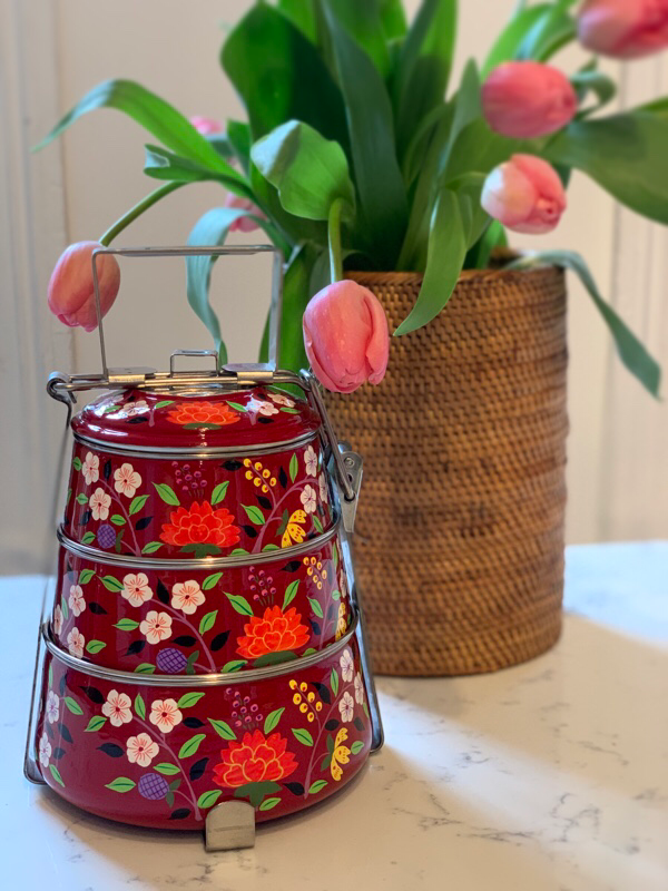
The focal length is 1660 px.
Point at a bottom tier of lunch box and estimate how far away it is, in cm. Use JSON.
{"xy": [202, 735], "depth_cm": 77.4}
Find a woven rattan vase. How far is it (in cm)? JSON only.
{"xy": [464, 475], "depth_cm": 94.5}
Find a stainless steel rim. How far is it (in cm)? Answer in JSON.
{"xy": [196, 678], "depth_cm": 77.2}
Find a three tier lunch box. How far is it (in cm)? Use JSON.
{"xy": [204, 599], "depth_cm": 77.3}
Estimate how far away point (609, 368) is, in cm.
128.4
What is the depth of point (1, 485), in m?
1.184
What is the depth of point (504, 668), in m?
0.997
